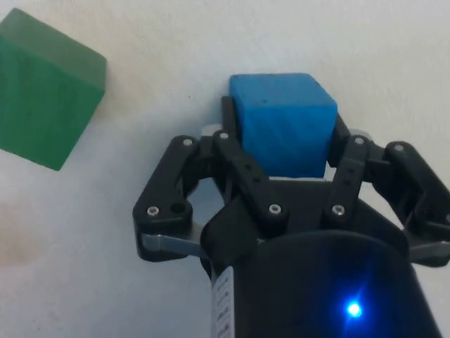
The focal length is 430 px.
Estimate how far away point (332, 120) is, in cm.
21.1
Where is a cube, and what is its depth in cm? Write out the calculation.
Pixel: (286, 113)
Endpoints: (241, 126), (334, 124)
Size in the image = sqrt((334 - 241)^2 + (126 - 124)^2) = 93 px
Actual size ≈ 4.6 cm
Depth = focal length * actual size / size in the image = 430 * 4.6 / 93 = 21.3 cm
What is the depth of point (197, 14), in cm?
23.2
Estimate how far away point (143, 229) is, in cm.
15.2
